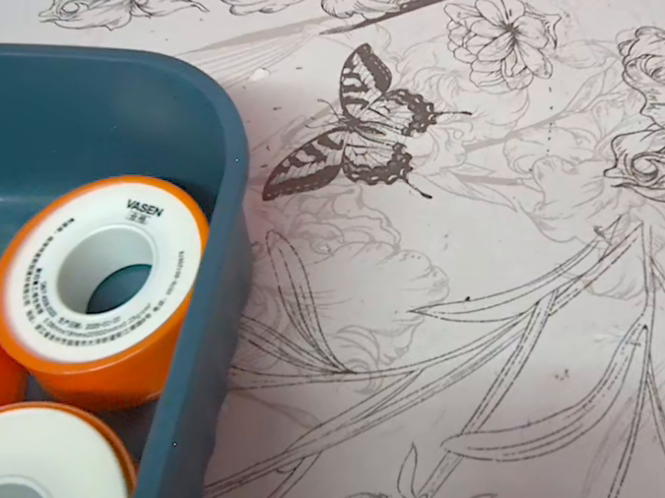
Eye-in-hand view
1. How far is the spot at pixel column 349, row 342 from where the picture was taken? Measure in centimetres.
23.2 centimetres
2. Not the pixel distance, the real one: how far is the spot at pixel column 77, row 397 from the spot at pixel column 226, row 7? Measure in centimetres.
19.8 centimetres
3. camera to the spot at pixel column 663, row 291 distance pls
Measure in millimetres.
225 millimetres
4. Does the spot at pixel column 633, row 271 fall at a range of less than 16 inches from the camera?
Yes
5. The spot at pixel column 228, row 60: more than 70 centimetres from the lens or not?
No
